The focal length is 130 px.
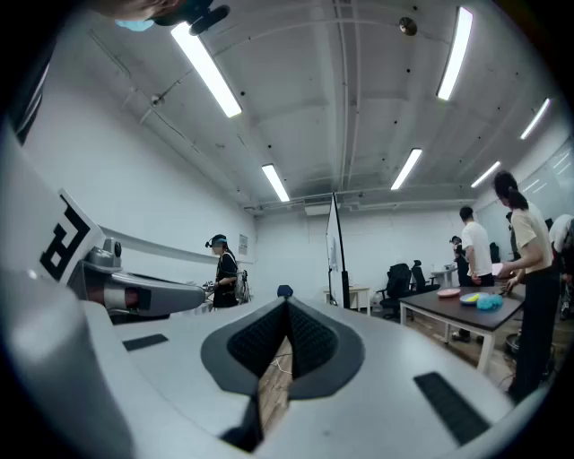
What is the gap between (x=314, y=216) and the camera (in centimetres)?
411.9

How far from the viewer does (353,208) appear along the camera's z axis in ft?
11.28

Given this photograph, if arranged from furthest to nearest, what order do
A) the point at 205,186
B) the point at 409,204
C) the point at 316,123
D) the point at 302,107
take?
the point at 409,204, the point at 205,186, the point at 316,123, the point at 302,107

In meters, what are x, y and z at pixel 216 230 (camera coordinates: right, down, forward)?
(-1.614, 0.016, 2.789)

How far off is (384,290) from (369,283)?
811 mm

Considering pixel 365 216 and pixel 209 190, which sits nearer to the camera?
pixel 209 190

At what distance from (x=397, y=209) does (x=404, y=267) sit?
208.4 centimetres

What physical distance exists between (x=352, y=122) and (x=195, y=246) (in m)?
3.52

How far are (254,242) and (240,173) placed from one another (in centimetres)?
221.3

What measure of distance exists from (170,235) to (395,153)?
4829 mm

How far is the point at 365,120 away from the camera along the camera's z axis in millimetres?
1844

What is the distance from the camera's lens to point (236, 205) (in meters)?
3.55

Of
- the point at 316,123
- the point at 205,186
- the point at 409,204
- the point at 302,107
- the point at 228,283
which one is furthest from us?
the point at 409,204

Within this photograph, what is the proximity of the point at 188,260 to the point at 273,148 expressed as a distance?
263.0 cm

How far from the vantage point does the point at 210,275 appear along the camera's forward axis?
2477 millimetres

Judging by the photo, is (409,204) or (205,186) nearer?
(205,186)

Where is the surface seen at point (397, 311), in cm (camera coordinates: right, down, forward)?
(210.8, 158.6, 196.7)

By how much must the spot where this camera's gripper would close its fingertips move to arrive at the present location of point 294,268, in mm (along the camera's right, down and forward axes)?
(161, 1057, 3703)

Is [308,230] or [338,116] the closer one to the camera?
[338,116]

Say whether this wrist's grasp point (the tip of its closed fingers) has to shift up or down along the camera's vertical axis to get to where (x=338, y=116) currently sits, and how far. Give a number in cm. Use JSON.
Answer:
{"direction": "up", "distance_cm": 180.1}

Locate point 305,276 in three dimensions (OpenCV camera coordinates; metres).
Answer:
(0.453, 1.312, 3.679)

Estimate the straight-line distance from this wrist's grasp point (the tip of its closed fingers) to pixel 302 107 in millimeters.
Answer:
2464

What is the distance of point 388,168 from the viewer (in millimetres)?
2873

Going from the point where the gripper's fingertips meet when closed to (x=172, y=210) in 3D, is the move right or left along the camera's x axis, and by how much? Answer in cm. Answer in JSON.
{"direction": "left", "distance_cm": 190.6}

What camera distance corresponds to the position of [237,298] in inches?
54.43

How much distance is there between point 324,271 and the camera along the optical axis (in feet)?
11.81

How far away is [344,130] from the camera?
1.81m
